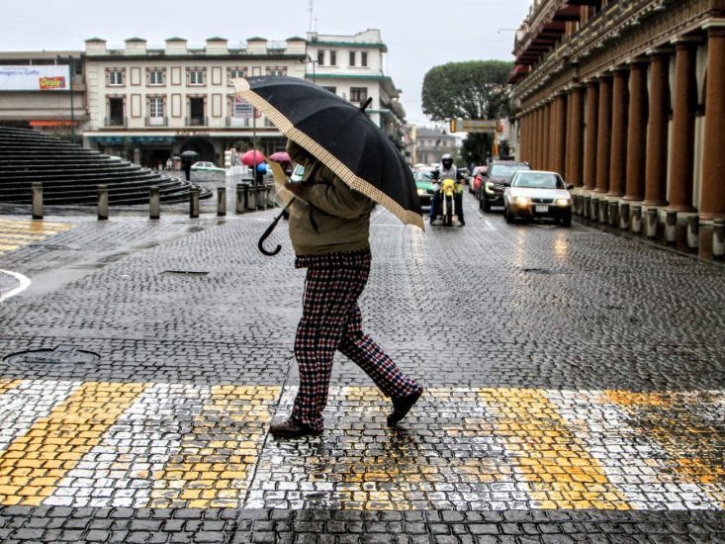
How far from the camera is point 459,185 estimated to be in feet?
80.1

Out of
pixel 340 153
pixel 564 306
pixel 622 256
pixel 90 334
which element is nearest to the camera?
pixel 340 153

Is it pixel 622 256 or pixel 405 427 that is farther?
pixel 622 256

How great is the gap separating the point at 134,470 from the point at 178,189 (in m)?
33.6

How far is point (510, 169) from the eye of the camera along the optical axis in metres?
36.8

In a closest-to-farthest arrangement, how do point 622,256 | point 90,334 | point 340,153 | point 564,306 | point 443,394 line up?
1. point 340,153
2. point 443,394
3. point 90,334
4. point 564,306
5. point 622,256

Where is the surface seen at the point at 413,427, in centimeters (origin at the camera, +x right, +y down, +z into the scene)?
(31, 94, 574)

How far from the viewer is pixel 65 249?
53.8 feet

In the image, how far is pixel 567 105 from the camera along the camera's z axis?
46.6 metres

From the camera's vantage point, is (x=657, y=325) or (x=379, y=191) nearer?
(x=379, y=191)

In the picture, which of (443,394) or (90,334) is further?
(90,334)

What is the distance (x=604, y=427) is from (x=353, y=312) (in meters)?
1.72

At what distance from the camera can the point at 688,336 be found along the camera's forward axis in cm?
899

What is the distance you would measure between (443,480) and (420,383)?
6.93 ft

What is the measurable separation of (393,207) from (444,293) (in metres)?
6.71

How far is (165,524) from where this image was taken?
13.7 feet

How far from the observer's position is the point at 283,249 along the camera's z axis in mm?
16860

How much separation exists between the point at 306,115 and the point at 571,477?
2.33m

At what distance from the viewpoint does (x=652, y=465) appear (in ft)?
16.5

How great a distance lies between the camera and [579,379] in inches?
281

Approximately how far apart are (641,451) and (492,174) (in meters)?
30.9

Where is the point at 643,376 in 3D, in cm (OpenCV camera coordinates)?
(216, 80, 727)

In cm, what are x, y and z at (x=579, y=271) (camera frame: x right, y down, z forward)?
(333, -1, 1452)
